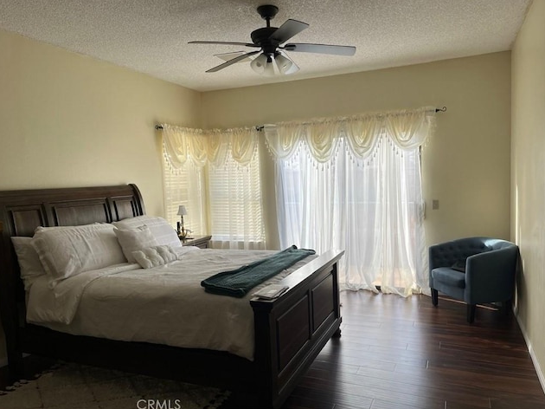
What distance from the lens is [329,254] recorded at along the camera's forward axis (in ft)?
12.3

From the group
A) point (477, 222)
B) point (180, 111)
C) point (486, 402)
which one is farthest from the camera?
point (180, 111)

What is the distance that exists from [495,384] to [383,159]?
283 cm

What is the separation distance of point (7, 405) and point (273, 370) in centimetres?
182

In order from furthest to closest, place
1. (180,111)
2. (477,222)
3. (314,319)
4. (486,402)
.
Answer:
(180,111) > (477,222) > (314,319) > (486,402)

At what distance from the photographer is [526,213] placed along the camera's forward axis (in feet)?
11.6

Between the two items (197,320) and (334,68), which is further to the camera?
(334,68)

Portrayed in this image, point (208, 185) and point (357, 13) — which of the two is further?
point (208, 185)

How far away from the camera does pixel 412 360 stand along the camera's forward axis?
10.7ft

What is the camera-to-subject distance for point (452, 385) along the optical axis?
2869 mm

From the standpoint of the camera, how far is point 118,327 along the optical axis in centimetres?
288

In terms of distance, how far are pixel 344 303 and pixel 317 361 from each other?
1.51 m

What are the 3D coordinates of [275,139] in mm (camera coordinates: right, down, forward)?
(41, -882, 5648)

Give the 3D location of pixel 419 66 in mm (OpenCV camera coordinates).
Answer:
(1736, -1624, 4922)

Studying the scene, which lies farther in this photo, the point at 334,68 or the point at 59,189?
the point at 334,68

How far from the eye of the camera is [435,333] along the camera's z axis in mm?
3778

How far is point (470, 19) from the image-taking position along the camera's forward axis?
354 centimetres

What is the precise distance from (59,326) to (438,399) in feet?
8.82

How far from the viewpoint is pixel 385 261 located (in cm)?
509

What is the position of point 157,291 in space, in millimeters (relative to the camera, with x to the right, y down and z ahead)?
(-772, 586, 2822)

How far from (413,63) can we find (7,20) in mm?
4066

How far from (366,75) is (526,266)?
2.84 meters

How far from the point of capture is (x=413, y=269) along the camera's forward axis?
497 centimetres
